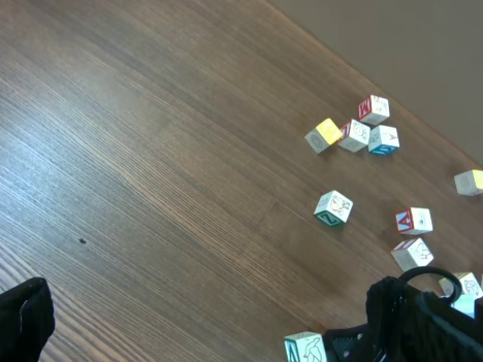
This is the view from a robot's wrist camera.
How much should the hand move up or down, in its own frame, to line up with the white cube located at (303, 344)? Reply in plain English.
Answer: Measured in the wrist cam image, the white cube located at (303, 344)'s vertical distance from the end effector's aim line is 0.228m down.
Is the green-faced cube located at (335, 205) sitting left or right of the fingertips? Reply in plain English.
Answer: From the hand's current position, the green-faced cube located at (335, 205) is to the right.
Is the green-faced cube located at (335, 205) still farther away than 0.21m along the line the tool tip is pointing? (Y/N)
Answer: Y
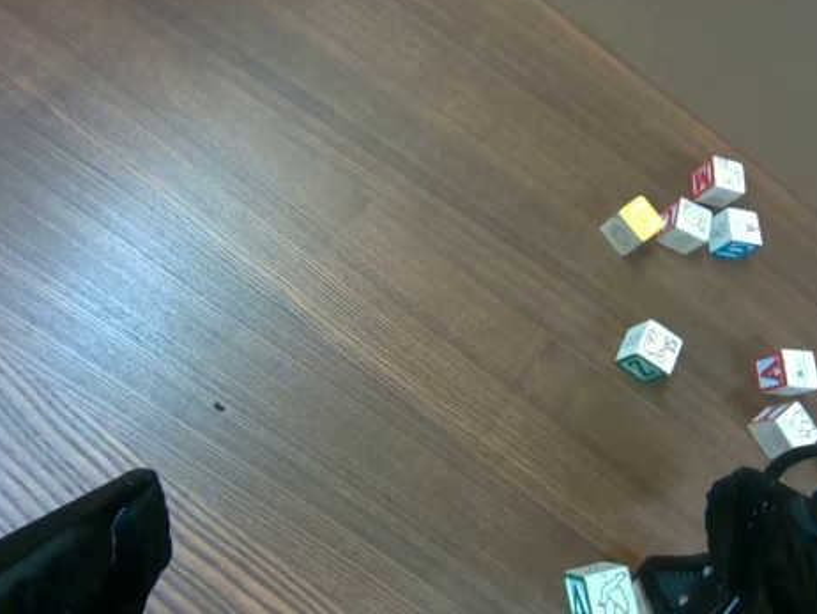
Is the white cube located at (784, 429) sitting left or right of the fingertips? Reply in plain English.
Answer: From the hand's current position, the white cube located at (784, 429) is to the right.
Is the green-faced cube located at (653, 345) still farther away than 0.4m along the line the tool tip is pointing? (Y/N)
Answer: N
